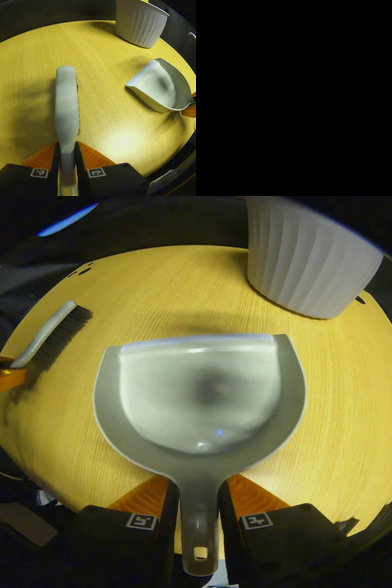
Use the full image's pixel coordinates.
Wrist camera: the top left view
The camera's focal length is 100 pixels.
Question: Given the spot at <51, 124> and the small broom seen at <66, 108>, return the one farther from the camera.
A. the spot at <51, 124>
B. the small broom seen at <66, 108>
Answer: A

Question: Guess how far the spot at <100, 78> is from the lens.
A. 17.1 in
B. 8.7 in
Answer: B

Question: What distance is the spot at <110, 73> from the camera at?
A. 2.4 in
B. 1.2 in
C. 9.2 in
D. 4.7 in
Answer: C

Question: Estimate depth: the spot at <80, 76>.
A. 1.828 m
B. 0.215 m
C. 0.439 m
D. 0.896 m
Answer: B

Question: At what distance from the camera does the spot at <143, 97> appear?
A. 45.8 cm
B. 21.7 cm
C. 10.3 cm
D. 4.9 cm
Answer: B

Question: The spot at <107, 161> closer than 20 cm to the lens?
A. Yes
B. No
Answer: A

